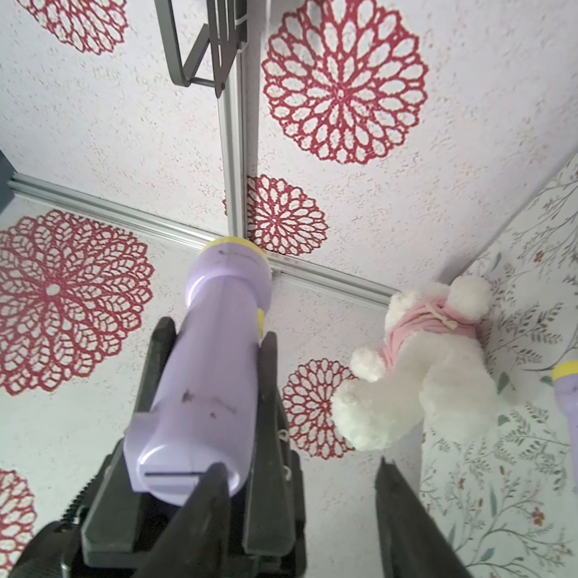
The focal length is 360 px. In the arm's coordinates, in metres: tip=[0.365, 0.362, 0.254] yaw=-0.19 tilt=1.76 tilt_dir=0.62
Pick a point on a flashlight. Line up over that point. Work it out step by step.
Flashlight: at (205, 367)
Spot straight below the gripper: (304, 486)
Offset right in the picture: about 0.020 m, ignoring height (the point only appears left of the landing spot because of the viewpoint)
Offset up in the picture: about 0.016 m
Picture right, in the arm's axes = (cos(yaw), sin(yaw)) = (cos(-0.19), sin(-0.19)) = (0.982, -0.189)
Picture up, in the arm's axes = (-sin(yaw), cos(yaw)) = (0.189, 0.982)
Move = offset right * picture right + offset up * picture up = 0.020 * (0.982, -0.189) + 0.016 * (0.189, 0.982) = (0.023, 0.012) m
Target = tip + move = (0.365, 0.362) + (0.023, 0.012) = (0.388, 0.374) m
Length of the move = sqrt(0.023^2 + 0.012^2) = 0.026 m
Lined up to begin with (within 0.02 m)? 0.026 >= 0.02, so no
